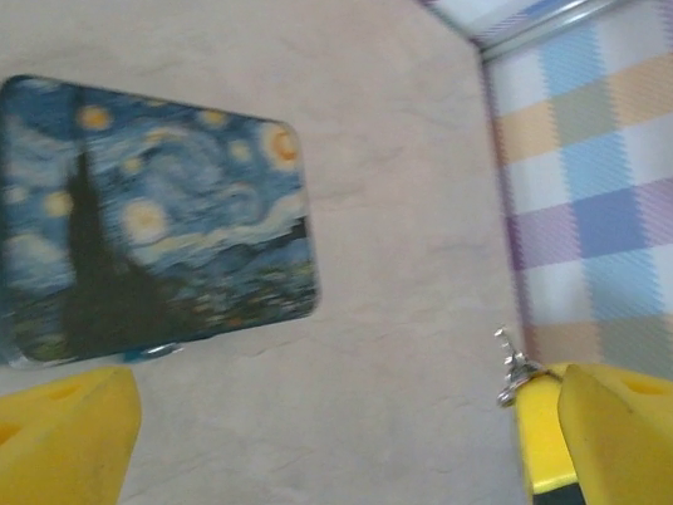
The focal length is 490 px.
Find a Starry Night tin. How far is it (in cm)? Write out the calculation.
Pixel: (141, 221)
Edges: (140, 97), (147, 347)
Apparent size = sqrt((147 - 140)^2 + (347 - 97)^2) = 250 px
Actual size: about 12.7 cm
Depth = focal length * actual size / apparent size = 490 * 12.7 / 250 = 24.9 cm
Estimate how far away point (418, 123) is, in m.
0.617
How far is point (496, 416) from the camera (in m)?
0.578
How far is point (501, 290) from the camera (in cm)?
66.7
